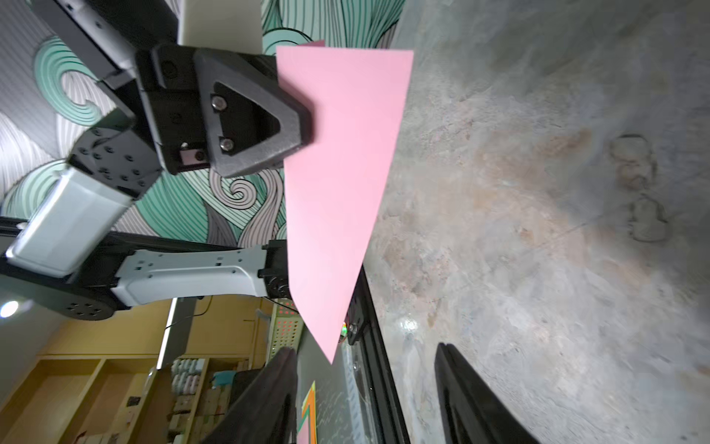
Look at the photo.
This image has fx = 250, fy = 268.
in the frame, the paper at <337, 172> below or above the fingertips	above
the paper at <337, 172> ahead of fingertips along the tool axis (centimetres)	4.1
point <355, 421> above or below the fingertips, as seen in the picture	below
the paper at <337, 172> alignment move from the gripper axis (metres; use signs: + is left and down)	(+0.011, -0.057)
